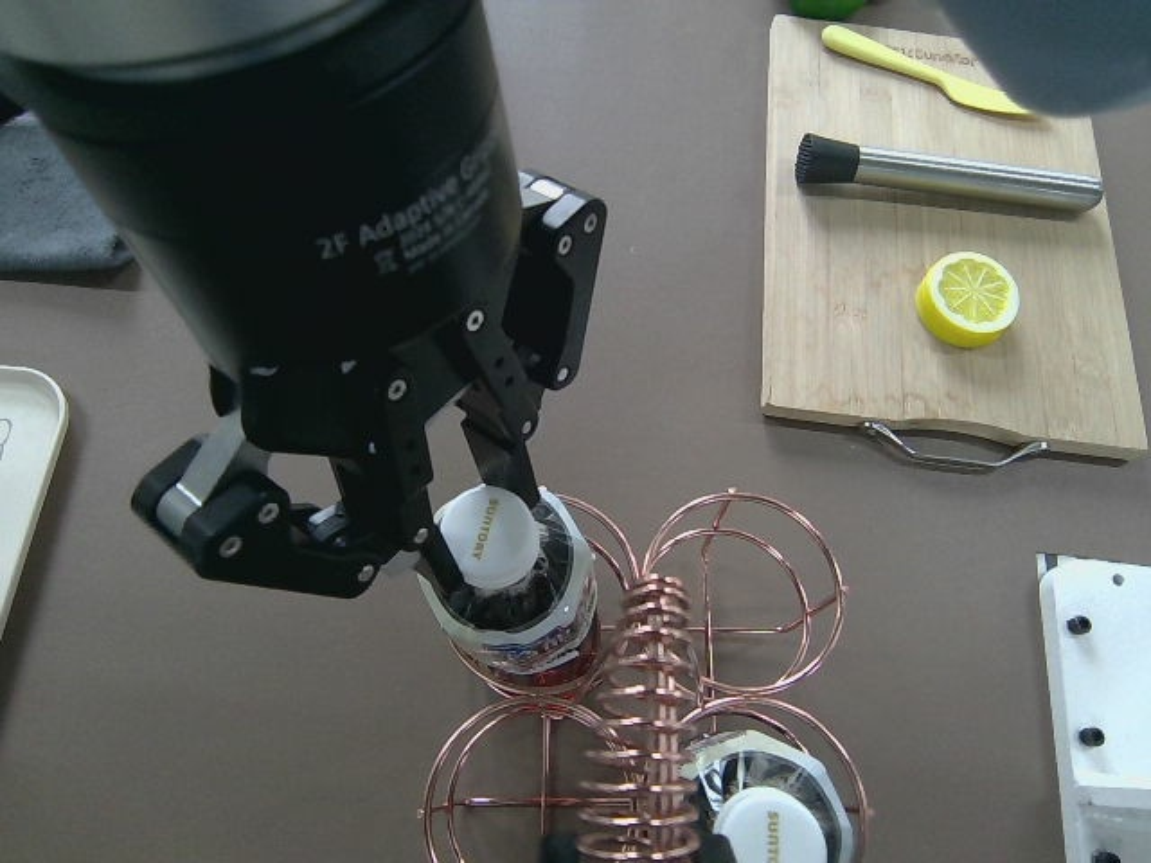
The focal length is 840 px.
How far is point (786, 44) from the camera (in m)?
0.625
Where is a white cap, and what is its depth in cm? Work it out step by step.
Pixel: (490, 529)
Edges: (469, 490), (515, 581)
Size in the image = sqrt((515 - 469)^2 + (581 - 490)^2) = 102 px
Actual size: about 3.8 cm
Depth = focal length * actual size / size in the image = 840 * 3.8 / 102 = 31.3 cm
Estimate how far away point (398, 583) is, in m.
0.466
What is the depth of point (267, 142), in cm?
13.0
